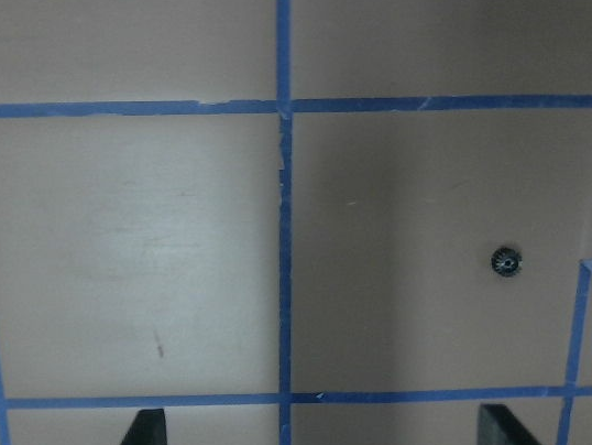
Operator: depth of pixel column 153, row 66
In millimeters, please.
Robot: around 349 millimeters
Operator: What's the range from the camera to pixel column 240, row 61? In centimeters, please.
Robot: around 35.1 centimeters
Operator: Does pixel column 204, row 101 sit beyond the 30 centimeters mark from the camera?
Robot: yes
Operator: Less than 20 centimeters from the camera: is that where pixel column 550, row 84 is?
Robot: no
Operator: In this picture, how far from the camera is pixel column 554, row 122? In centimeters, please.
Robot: around 36.9 centimeters
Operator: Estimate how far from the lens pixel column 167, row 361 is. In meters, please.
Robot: around 0.396 meters
